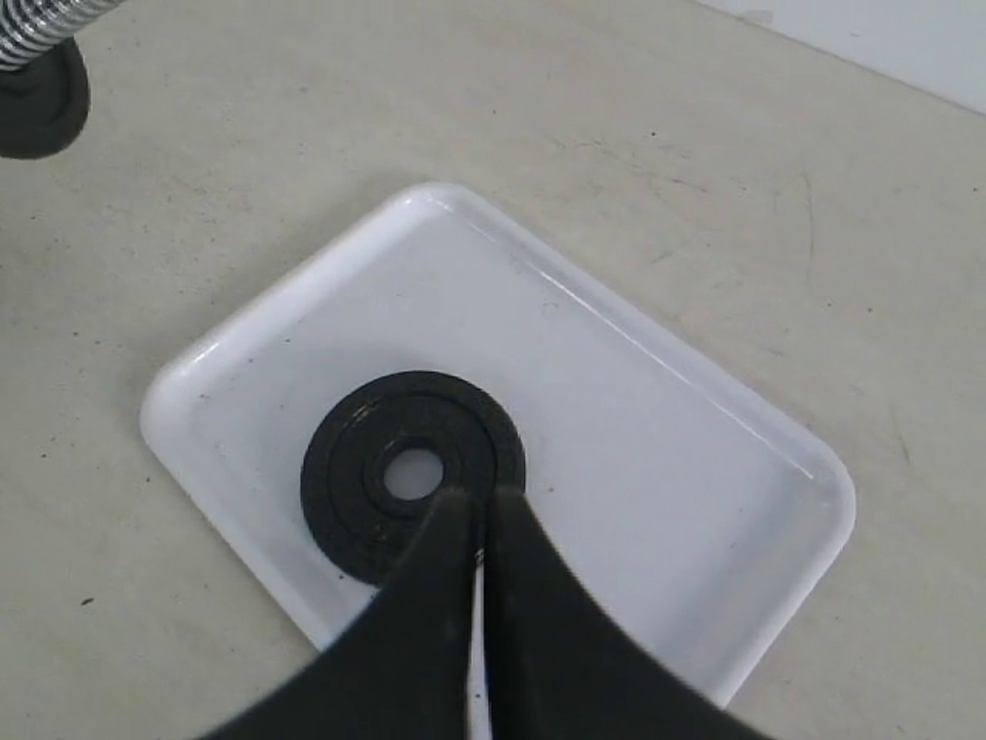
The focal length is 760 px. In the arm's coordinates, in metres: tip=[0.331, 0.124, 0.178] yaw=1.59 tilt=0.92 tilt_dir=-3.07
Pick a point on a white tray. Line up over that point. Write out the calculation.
White tray: at (700, 512)
Where the gripper would land: (513, 700)
Offset right in the picture: about 0.076 m
Offset up in the picture: about 0.070 m
Picture right, in the arm's axes = (cos(yaw), sin(yaw)) = (cos(1.59), sin(1.59)) = (-0.019, 1.000)
Picture up, in the arm's axes = (-sin(yaw), cos(yaw)) = (-1.000, -0.019)
Move = offset right * picture right + offset up * picture up = 0.076 * (-0.019, 1.000) + 0.070 * (-1.000, -0.019) = (-0.071, 0.075) m
Goal = tip + move = (0.331, 0.124) + (-0.071, 0.075) = (0.260, 0.199) m
Length of the move = sqrt((-0.071)^2 + 0.075^2) = 0.103 m
Already lined up (within 0.02 m)? 0.103 >= 0.02, so no
